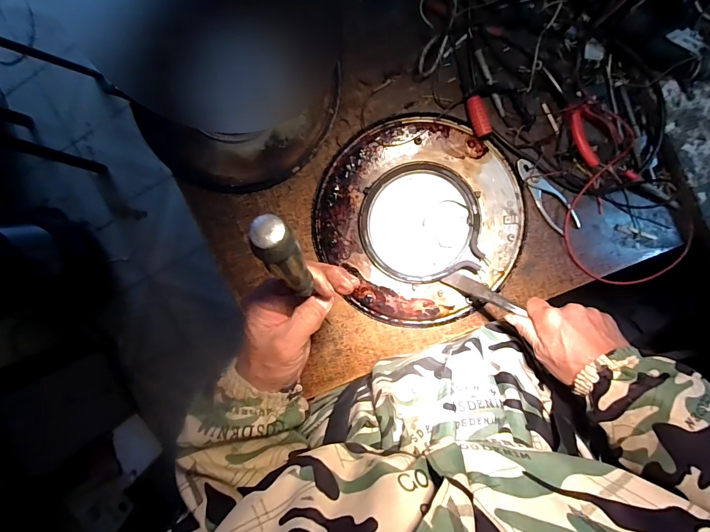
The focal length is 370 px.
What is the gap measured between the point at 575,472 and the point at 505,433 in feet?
0.405

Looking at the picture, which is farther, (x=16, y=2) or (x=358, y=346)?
(x=16, y=2)

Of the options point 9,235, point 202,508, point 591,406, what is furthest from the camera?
point 9,235

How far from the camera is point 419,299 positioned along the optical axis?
1.760 feet

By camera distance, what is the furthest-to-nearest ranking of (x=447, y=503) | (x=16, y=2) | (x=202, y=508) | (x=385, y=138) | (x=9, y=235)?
(x=16, y=2)
(x=9, y=235)
(x=385, y=138)
(x=202, y=508)
(x=447, y=503)

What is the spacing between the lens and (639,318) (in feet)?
3.409

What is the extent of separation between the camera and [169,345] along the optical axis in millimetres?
1445

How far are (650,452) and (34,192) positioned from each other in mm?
1653

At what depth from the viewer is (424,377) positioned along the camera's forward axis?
425mm

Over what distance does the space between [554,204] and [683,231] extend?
18.5 cm

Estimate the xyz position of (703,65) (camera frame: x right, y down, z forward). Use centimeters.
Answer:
(40.8, -23.5, 42.9)

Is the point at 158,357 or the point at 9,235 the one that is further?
the point at 158,357

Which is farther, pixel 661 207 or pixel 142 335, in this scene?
pixel 142 335

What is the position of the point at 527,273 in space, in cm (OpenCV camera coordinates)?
(25.5, 1.2, 54.0)

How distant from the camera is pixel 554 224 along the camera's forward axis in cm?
52.9

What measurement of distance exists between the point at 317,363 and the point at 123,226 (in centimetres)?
114.0

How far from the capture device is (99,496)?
1.232 m

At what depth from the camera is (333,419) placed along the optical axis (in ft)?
1.474

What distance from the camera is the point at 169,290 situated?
56.31 inches

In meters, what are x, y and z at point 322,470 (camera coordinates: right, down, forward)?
(-0.023, 0.148, 0.264)

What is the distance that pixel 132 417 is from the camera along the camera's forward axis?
4.442 ft

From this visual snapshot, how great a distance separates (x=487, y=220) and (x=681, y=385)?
0.906ft

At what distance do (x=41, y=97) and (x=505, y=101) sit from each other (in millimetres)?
1523
